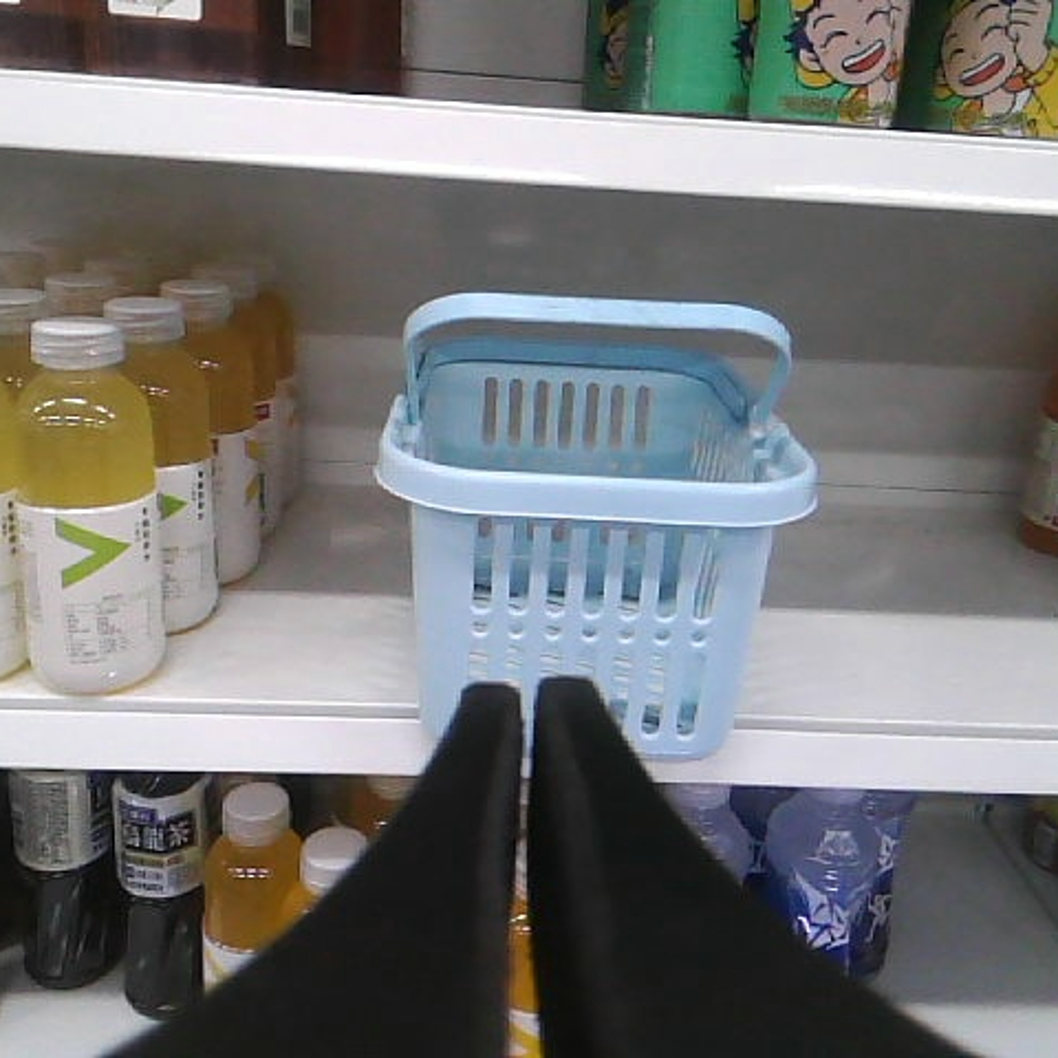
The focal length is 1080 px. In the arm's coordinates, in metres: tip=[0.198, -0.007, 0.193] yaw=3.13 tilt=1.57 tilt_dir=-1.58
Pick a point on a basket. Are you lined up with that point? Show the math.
Basket: at (600, 519)
Where the gripper would land, going straight down: below the image
Gap right in the image ≈ 0.043 m
Gap up in the image ≈ 0.315 m
Image right, in the arm's axes = (cos(yaw), sin(yaw)) = (cos(3.13), sin(3.13)) = (-1.000, 0.012)
Image up, in the arm's axes = (-sin(yaw), cos(yaw)) = (-0.012, -1.000)
Move = gap right * image right + gap up * image up = 0.043 * (-1.000, 0.012) + 0.315 * (-0.012, -1.000) = (-0.047, -0.314) m
New position = tip + move = (0.198, -0.007) + (-0.047, -0.314) = (0.151, -0.321) m
Distance to move = sqrt((-0.047)^2 + (-0.314)^2) = 0.317 m
Lined up (within 0.02 m)? 0.317 >= 0.02, so no
